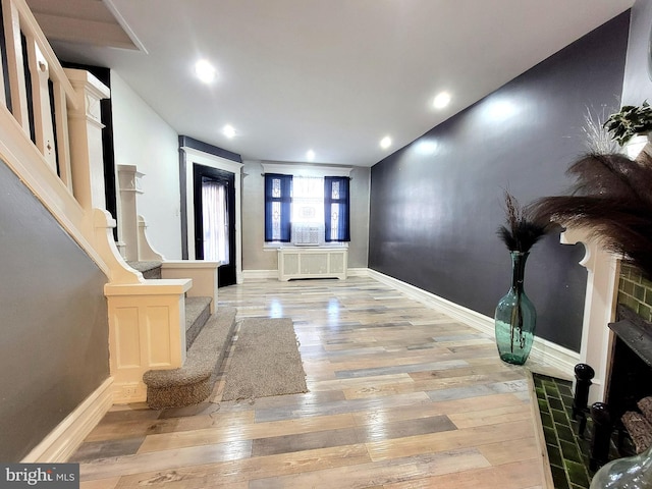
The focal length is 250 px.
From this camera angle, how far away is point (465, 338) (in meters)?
2.57

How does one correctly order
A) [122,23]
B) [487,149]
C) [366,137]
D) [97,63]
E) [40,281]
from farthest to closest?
[366,137] → [487,149] → [97,63] → [122,23] → [40,281]

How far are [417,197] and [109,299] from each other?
389cm

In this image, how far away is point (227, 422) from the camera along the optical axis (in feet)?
4.67

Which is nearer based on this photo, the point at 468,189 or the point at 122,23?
the point at 122,23

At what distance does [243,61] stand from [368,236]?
4.47m

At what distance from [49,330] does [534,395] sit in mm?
2678

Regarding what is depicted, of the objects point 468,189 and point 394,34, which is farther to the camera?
point 468,189

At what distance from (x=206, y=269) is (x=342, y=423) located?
1.97 metres

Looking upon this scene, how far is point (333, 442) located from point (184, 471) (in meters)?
0.69

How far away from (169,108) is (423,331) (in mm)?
3930

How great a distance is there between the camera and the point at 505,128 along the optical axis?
246 cm

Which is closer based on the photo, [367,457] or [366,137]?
[367,457]

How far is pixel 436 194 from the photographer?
3.53 m

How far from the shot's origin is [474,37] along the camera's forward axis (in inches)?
71.9

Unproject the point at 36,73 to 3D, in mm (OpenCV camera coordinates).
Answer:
(-1412, -831, 1218)

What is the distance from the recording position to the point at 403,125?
11.4 ft

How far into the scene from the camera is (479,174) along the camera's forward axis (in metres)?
2.79

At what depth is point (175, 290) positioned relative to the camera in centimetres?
156

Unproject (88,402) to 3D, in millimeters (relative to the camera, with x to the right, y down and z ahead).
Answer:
(-1276, 850, 1341)

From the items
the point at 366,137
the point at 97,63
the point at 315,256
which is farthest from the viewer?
the point at 315,256

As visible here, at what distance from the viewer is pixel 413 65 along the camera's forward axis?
2.16 metres

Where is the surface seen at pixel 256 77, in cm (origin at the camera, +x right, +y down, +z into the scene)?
(-66, -157, 235)
